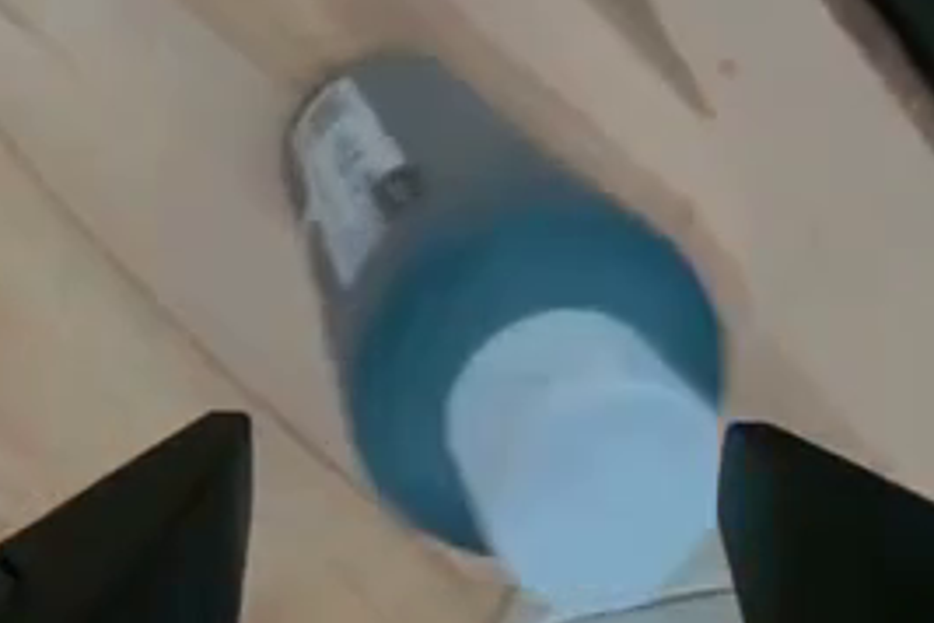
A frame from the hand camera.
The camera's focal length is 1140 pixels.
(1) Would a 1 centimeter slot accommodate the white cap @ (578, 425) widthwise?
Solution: Nope
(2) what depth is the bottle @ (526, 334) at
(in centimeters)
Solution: 11.9 centimeters
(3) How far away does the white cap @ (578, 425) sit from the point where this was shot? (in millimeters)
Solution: 107 millimeters
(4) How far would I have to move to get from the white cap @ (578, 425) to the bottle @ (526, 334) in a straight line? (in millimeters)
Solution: 15 millimeters
